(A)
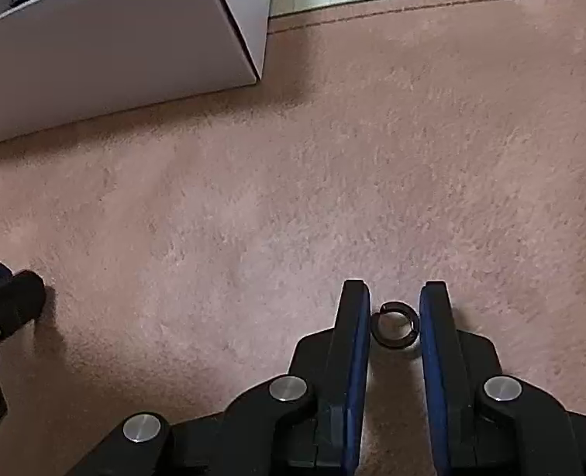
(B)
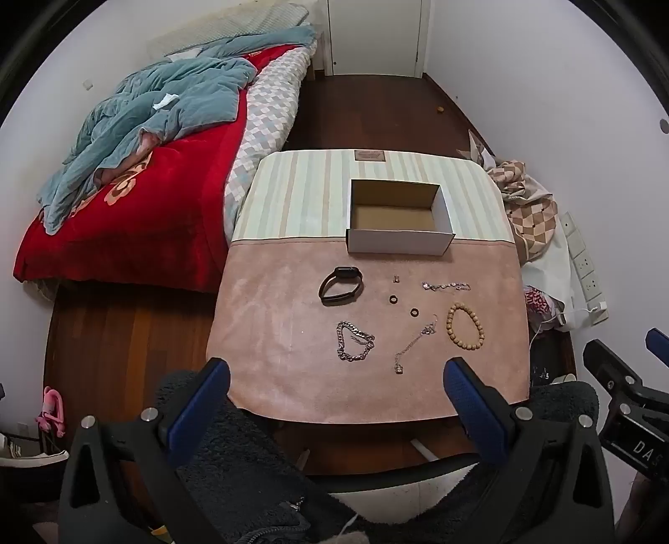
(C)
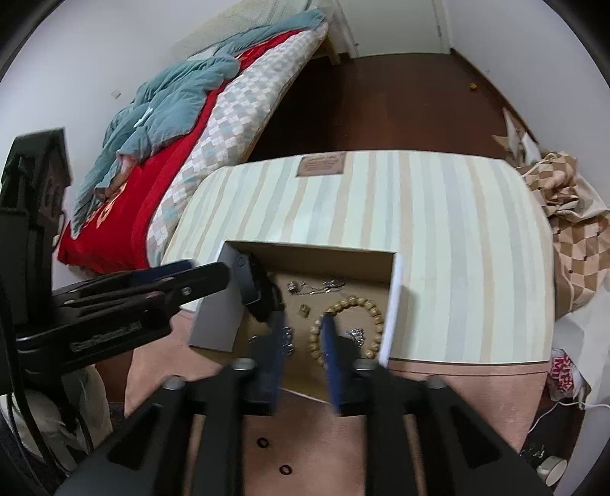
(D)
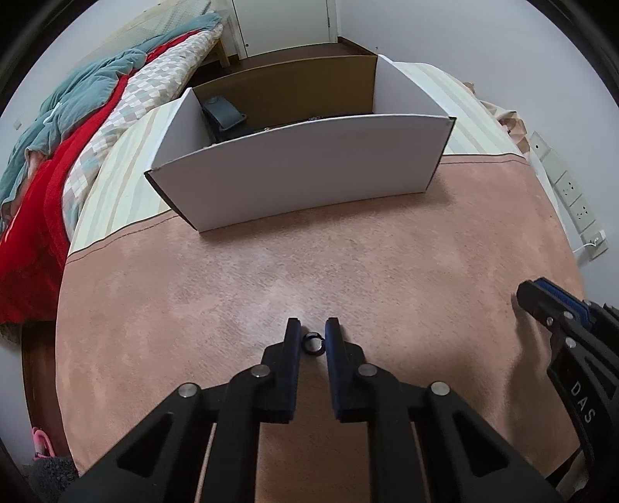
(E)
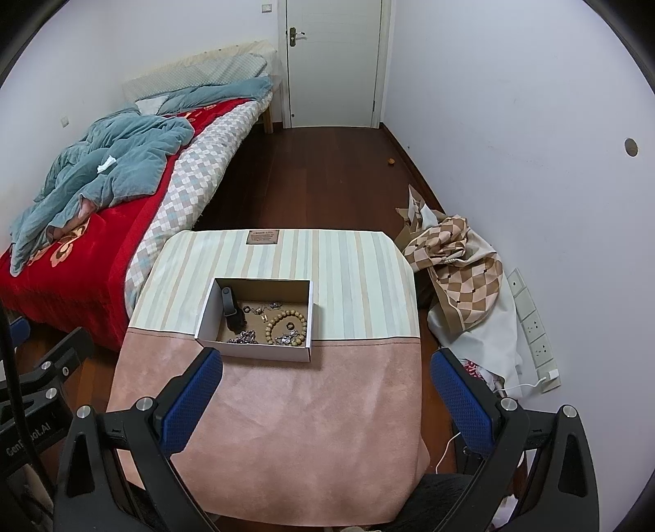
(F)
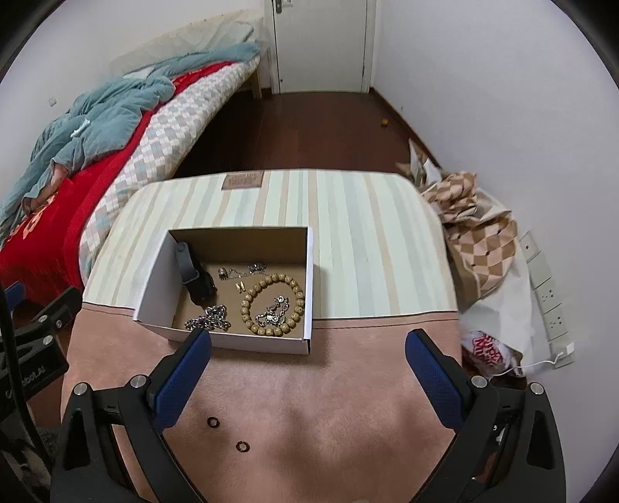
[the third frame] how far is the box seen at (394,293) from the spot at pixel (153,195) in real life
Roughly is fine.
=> 50 centimeters
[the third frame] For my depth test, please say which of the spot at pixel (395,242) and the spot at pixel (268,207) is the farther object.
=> The spot at pixel (268,207)
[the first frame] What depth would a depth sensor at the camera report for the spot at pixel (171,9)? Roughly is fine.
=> 15 centimeters
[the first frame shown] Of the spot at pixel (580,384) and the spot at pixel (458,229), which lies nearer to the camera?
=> The spot at pixel (580,384)
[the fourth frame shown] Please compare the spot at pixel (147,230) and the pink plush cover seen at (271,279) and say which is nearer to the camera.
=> The pink plush cover seen at (271,279)
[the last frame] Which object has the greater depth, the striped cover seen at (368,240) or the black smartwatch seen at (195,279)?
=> The striped cover
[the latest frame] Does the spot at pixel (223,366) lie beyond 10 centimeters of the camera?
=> Yes
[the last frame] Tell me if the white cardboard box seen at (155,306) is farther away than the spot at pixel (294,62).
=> No
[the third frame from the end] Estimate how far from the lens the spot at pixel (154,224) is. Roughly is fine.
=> 18 centimeters
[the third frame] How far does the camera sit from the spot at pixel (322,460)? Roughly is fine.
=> 17 centimeters
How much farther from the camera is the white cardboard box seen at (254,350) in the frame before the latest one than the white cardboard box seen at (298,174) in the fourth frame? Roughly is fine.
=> 24 centimeters
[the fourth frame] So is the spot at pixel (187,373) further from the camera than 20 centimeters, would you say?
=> No
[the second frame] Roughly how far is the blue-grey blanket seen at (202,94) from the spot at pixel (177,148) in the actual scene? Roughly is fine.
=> 24 centimeters
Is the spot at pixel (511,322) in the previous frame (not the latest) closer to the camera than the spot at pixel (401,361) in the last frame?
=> No
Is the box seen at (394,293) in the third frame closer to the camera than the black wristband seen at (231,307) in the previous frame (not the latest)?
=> Yes
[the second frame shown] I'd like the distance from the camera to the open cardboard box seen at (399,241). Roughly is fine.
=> 42 centimeters
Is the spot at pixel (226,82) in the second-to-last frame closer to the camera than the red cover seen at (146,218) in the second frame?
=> No
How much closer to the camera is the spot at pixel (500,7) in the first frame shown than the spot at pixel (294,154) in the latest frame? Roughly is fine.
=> 106 centimeters
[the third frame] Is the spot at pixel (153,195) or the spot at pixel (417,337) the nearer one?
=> The spot at pixel (417,337)
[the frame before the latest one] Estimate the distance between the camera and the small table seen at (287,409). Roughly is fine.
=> 36 centimeters
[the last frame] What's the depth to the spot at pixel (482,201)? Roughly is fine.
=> 63 centimeters
